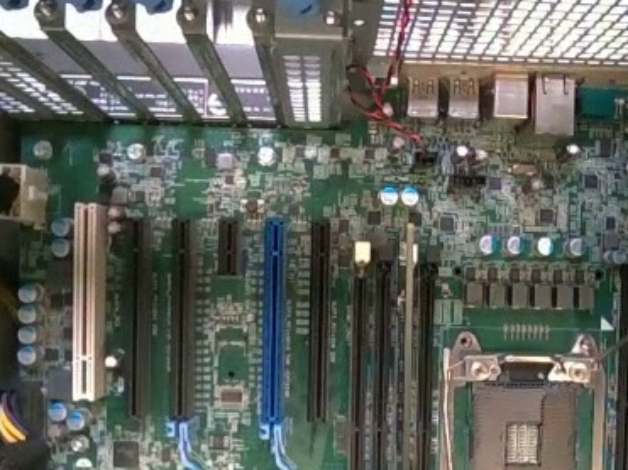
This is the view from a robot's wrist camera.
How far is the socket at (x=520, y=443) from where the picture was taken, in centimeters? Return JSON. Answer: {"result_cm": 29.6}
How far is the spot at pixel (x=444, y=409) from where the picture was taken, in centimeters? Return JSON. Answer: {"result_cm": 29.7}
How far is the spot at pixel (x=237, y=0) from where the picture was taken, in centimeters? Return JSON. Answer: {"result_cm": 20.2}
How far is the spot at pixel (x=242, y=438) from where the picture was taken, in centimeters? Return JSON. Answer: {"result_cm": 30.0}
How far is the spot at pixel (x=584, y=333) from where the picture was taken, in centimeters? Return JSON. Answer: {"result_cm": 30.1}
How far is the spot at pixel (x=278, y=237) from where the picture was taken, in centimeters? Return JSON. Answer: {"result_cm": 29.7}
